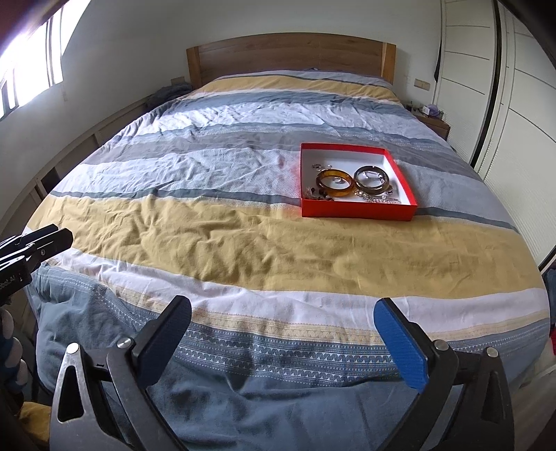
depth of the red tray at (x=358, y=211)
A rough figure will do.
About 331 mm.
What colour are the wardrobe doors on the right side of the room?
The wardrobe doors are white.
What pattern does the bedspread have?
Wide horizontal stripes
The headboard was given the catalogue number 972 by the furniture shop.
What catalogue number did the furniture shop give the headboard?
The headboard's catalogue number is 972.
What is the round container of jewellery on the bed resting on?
The container is rectangular rather than round, and it rests on the bedspread.
